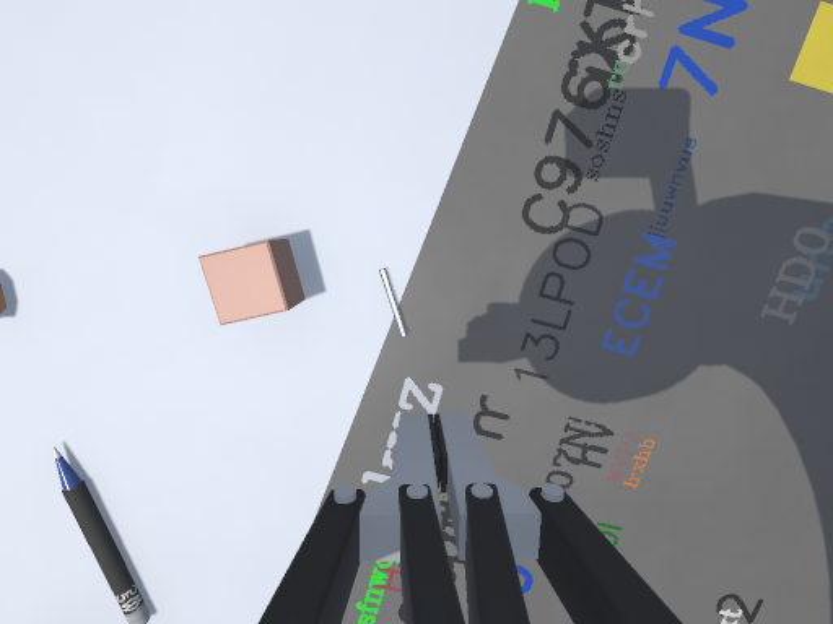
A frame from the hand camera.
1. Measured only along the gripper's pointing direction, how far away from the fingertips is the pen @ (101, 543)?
6.1cm.
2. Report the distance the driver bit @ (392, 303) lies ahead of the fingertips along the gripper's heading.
6.1cm.
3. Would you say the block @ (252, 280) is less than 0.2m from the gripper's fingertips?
Yes.
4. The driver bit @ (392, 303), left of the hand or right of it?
Left.
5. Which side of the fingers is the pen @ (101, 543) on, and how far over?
15.8cm left.
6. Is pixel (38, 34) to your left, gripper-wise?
Yes.
